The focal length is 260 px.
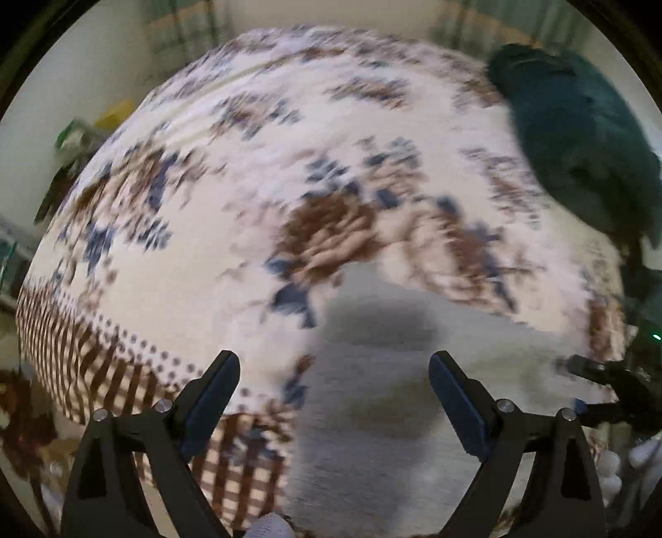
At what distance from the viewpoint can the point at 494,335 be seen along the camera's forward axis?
0.916ft

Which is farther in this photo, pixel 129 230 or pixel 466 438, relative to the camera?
pixel 129 230

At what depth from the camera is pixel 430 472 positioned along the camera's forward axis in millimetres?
206

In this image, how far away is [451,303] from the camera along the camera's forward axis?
303mm

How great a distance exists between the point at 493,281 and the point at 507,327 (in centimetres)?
7.3

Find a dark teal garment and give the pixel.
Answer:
(579, 137)

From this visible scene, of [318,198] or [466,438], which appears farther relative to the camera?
[318,198]

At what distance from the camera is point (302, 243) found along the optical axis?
1.068ft

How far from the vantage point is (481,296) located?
0.31m

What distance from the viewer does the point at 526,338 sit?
27.5cm

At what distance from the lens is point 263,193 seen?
14.00 inches

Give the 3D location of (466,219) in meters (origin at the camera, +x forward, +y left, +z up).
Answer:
(0.362, -0.216, 0.096)

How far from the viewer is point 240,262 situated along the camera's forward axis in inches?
12.16

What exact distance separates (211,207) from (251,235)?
0.09 metres

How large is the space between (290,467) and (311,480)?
0.03 metres

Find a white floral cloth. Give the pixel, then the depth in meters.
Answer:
(215, 174), 0.367 meters

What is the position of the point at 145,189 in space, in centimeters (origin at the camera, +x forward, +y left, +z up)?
(35.4, 35.1, 16.8)

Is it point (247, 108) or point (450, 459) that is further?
point (247, 108)

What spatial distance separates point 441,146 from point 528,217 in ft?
0.74
